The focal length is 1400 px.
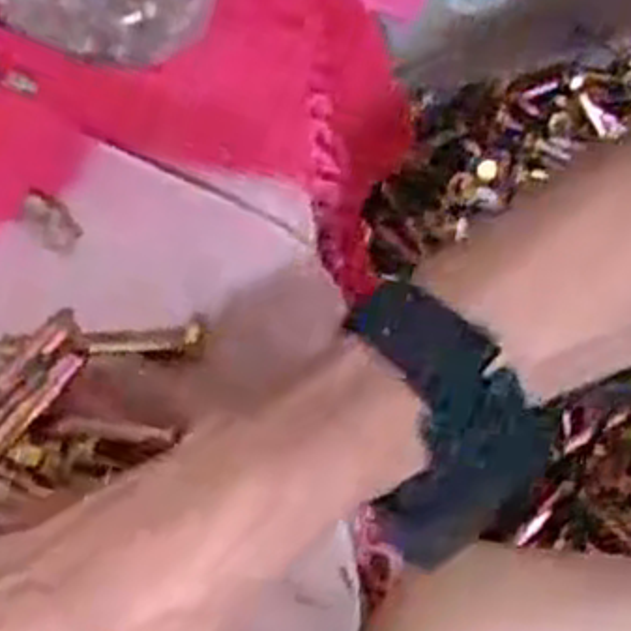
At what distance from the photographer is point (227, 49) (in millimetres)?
746

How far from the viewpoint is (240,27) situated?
0.740 meters

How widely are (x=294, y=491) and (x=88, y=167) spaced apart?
316 millimetres

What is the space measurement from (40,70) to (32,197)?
8.9 cm

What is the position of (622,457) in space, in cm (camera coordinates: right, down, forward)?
(21.0, 9.7, 94.7)

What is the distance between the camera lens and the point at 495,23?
1228 millimetres

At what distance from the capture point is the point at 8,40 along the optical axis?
748 millimetres

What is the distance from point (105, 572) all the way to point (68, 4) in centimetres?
37.9

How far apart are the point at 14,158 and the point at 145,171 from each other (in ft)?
0.267

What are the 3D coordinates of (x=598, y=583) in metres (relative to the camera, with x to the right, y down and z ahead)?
(0.105, 0.099, 0.515)

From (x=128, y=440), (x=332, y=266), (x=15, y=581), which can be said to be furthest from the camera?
(x=332, y=266)

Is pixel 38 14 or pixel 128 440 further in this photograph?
pixel 38 14

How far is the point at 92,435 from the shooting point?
0.599 meters

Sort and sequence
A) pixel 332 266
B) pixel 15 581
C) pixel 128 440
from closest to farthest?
1. pixel 15 581
2. pixel 128 440
3. pixel 332 266

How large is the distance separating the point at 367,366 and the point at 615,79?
0.916 meters

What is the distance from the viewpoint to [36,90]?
2.476 feet

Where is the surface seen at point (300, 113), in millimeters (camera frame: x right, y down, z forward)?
(-8, -110, 761)

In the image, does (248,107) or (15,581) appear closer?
(15,581)

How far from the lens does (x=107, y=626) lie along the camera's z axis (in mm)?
430

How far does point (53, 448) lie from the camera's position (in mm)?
597

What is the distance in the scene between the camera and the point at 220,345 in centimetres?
63.3

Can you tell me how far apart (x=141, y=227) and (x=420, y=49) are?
614 mm
